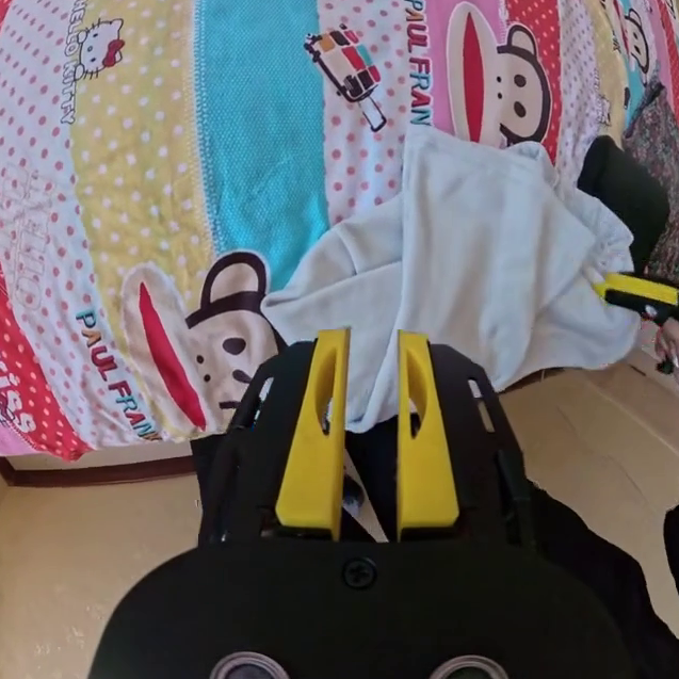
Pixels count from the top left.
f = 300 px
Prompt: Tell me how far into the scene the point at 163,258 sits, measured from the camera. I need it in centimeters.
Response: around 23.5 cm

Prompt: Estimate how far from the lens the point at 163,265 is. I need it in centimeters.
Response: around 23.7 cm

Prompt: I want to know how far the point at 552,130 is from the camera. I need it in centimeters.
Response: around 28.2 cm

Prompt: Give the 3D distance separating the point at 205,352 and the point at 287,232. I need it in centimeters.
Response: around 13.6 cm

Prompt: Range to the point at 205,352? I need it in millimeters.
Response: around 276 mm

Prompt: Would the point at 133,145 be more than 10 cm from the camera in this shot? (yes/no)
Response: yes

